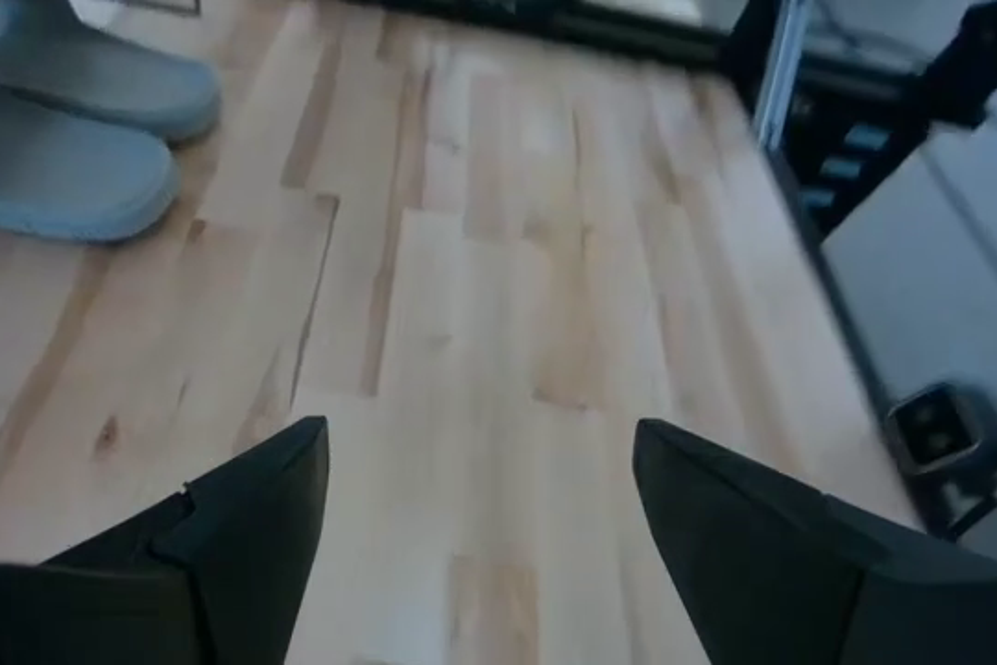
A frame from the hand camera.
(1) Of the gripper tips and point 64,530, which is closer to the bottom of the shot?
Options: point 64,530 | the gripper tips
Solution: point 64,530
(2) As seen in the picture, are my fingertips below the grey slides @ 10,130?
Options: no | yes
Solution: yes
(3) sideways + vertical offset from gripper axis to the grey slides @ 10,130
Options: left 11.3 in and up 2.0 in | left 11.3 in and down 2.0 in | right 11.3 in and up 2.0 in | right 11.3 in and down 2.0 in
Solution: left 11.3 in and up 2.0 in
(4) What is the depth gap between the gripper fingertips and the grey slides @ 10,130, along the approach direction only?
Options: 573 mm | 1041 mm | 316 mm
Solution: 316 mm
